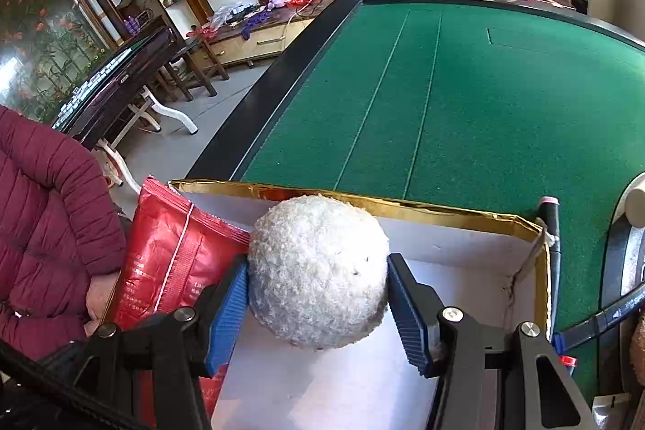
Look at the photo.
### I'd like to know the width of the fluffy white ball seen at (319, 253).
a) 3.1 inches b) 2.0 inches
b

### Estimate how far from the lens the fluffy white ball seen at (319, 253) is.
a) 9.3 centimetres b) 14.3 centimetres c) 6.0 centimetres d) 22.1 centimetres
a

